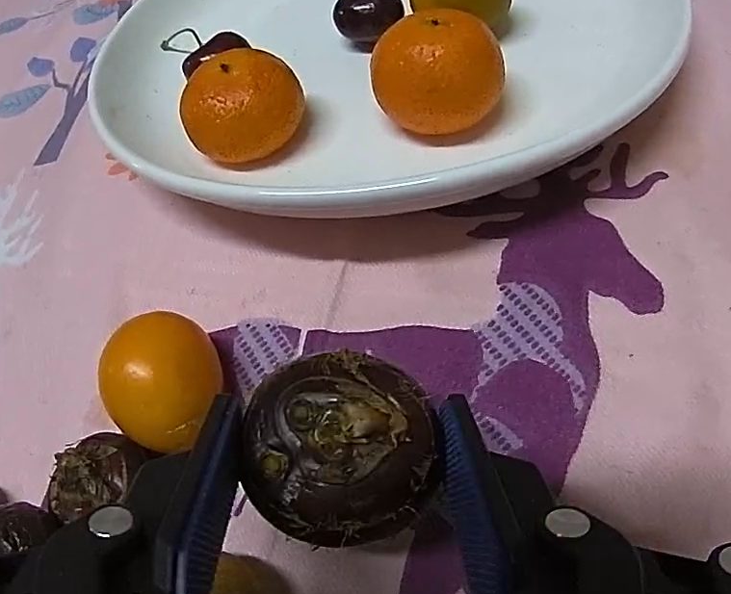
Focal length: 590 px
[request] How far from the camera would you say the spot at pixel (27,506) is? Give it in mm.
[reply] ~129 mm
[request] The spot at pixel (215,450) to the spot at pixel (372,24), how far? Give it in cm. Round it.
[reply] ~19 cm
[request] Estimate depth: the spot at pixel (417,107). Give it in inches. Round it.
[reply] ~7 in
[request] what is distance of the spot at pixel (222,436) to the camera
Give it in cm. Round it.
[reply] ~11 cm
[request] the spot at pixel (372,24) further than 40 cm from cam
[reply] no
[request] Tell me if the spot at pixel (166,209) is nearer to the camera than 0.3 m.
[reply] yes
